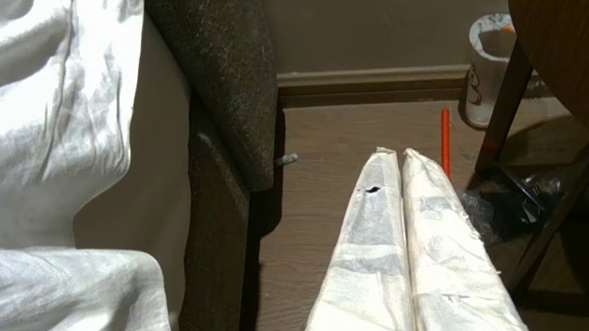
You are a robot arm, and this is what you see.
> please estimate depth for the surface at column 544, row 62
around 33.3 cm
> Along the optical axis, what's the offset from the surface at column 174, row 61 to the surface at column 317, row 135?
around 42.9 cm
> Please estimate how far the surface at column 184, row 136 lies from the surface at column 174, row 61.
around 6.7 cm
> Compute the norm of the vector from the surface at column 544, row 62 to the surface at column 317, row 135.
around 57.7 cm
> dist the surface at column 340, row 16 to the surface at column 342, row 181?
around 26.7 cm
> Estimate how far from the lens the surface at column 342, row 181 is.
around 83.9 cm
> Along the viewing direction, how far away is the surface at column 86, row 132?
around 24.2 cm
